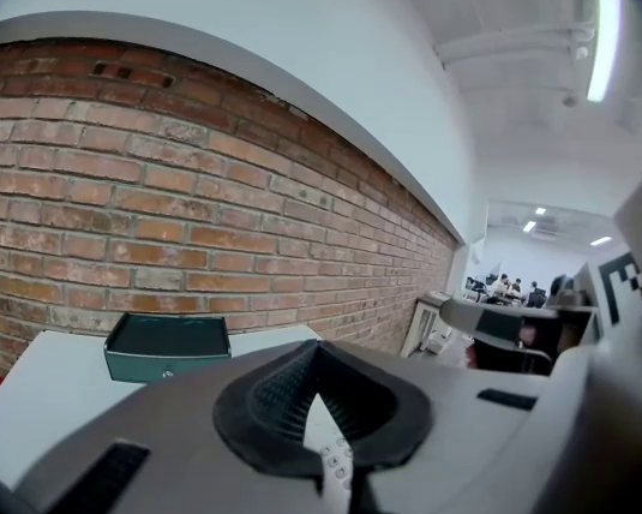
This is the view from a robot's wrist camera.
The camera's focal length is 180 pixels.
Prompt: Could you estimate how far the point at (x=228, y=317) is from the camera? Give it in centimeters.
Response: I'd estimate 47.3 cm.

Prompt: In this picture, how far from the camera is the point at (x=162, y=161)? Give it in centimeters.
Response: I'd say 29.7 cm.

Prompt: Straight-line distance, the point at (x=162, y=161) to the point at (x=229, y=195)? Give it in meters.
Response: Roughly 0.181 m.

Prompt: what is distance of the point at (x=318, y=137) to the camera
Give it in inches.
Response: Close to 21.3 in.

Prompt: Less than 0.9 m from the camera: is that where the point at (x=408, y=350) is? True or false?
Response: False

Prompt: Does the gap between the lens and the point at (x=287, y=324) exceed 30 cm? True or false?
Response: True

